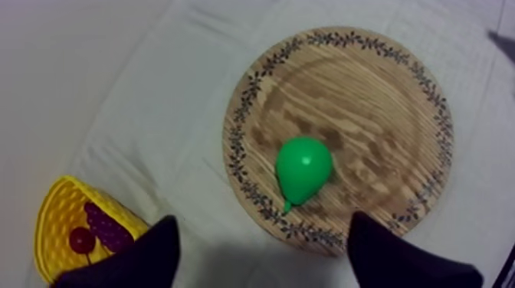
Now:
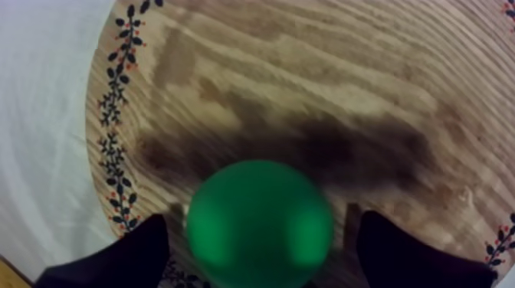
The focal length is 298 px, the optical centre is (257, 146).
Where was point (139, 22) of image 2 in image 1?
[260, 80]
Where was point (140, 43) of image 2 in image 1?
[260, 89]
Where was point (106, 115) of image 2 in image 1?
[237, 117]
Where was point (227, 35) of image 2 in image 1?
[299, 93]
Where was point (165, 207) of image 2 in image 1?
[260, 163]
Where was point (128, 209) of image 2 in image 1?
[239, 161]
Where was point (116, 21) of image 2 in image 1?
[249, 76]
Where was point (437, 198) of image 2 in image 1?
[382, 171]
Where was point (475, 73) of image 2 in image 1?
[403, 118]
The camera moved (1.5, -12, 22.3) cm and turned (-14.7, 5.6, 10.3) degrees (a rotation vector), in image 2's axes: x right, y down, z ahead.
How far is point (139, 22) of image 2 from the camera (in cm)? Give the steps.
In image 1: (260, 80)
Lens distortion: too large to triangulate
Estimated depth ≈ 17.6 cm
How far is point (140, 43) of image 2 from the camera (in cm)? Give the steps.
In image 1: (260, 89)
Lens distortion: too large to triangulate
Estimated depth ≈ 17.8 cm
